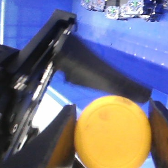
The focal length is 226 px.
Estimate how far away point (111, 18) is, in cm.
42.5
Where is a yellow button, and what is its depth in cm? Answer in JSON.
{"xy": [113, 133], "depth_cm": 9.5}
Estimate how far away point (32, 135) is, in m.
0.18
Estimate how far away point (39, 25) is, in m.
0.52
